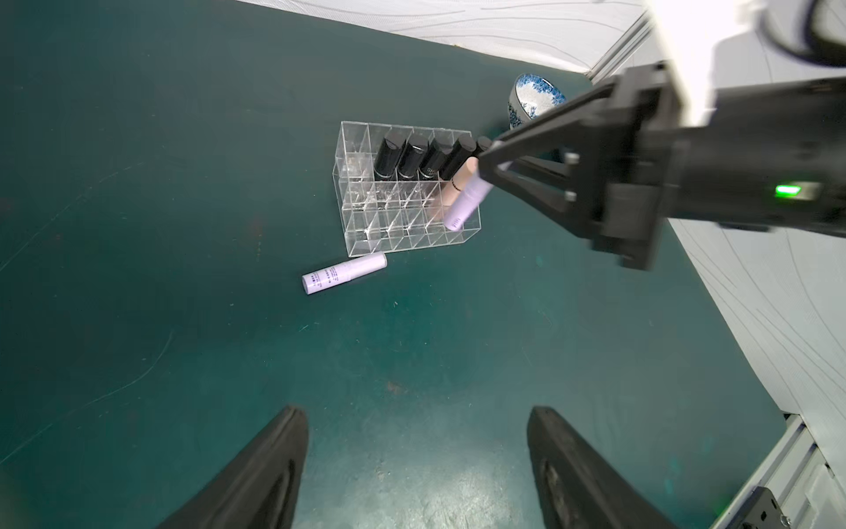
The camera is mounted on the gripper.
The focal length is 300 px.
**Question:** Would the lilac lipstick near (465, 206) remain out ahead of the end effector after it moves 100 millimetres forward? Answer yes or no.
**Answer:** yes

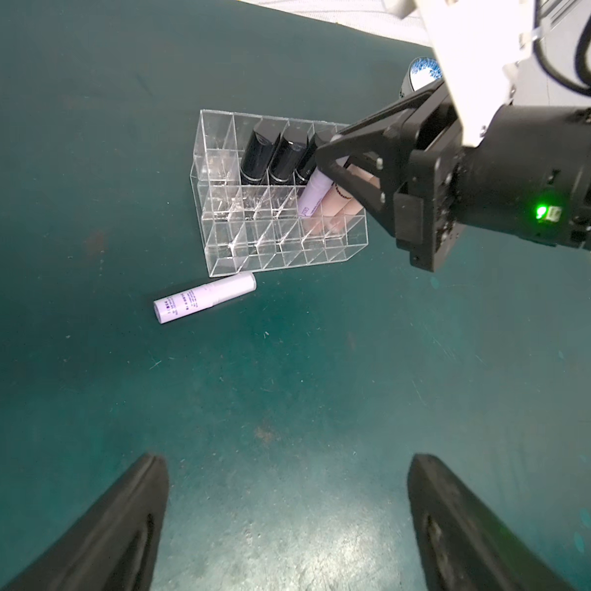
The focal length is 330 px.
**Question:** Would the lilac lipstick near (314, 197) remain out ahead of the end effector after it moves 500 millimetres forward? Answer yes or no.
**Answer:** no

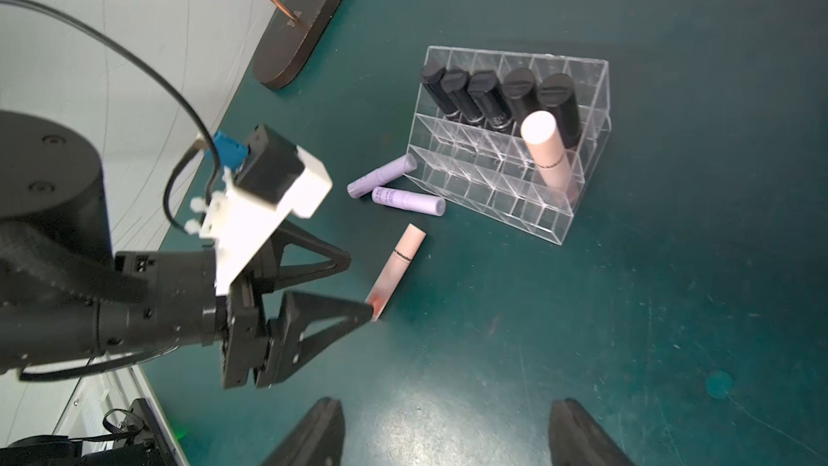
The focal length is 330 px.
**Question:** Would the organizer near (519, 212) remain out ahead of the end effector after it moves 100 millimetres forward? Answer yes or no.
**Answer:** yes

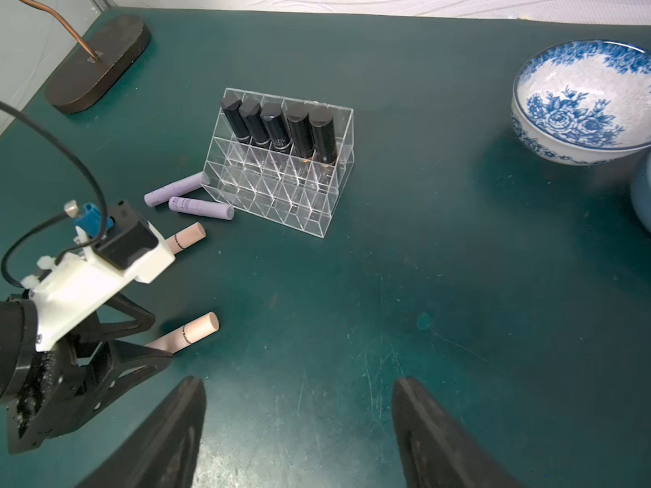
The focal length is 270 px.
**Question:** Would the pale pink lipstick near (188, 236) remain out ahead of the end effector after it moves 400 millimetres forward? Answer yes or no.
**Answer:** no

